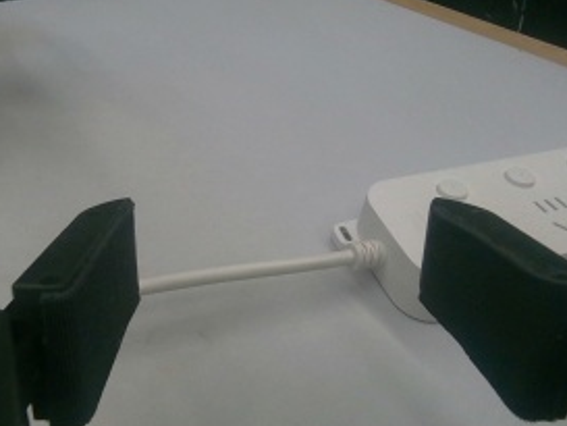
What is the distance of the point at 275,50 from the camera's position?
41.9 centimetres

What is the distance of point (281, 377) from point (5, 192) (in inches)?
7.42

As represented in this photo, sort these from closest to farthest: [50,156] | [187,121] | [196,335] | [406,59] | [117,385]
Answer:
[117,385], [196,335], [50,156], [187,121], [406,59]

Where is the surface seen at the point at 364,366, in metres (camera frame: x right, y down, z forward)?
(0.033, 0.064, 0.196)

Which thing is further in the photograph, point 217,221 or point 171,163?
point 171,163

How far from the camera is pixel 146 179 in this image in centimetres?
26.8

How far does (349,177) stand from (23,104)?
24.3cm

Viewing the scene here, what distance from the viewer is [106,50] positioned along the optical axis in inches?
15.40

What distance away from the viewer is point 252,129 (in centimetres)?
31.9

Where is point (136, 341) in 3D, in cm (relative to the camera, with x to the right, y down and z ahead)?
(-6.3, 5.5, 18.9)

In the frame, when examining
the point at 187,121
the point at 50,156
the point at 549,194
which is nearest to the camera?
the point at 549,194

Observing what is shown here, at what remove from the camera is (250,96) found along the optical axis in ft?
1.158

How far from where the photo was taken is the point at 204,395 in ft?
0.582

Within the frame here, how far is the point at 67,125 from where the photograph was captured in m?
0.301

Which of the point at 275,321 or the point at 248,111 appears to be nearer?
the point at 275,321

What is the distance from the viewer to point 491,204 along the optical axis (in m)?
0.233

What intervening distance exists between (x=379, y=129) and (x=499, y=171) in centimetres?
9.9

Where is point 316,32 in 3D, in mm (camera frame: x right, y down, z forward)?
(33, -184, 459)

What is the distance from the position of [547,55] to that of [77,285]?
1.703 feet

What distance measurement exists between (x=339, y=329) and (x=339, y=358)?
0.047 feet

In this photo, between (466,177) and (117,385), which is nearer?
(117,385)

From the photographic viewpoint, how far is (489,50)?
17.91 inches

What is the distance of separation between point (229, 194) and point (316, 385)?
0.122 metres
